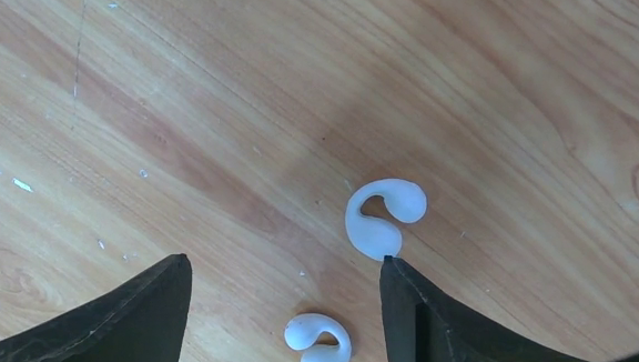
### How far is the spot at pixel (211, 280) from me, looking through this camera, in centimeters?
18.6 cm

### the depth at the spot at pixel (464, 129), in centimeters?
14.9 cm

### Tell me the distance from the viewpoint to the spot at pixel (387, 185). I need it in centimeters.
15.4 cm

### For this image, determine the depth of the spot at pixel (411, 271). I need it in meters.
0.121 m

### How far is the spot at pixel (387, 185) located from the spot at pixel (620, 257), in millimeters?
80 mm

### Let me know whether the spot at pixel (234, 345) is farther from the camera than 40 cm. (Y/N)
N

